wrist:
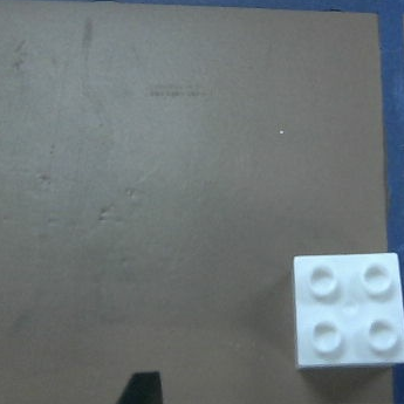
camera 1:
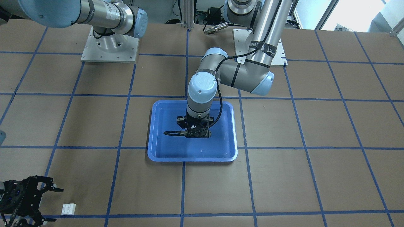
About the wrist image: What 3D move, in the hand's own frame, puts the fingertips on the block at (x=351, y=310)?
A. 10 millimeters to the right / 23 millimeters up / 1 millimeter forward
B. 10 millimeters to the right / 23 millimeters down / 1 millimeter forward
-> A. 10 millimeters to the right / 23 millimeters up / 1 millimeter forward
